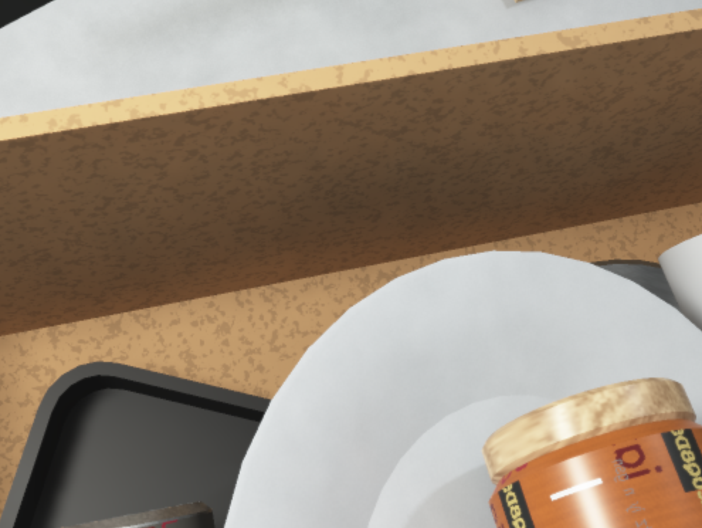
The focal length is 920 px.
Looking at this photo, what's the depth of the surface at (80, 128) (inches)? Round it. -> 13
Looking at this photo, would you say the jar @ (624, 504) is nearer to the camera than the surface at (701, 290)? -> yes
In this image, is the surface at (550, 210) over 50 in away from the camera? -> no
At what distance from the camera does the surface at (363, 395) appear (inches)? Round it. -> 13
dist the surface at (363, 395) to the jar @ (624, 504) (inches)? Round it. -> 4
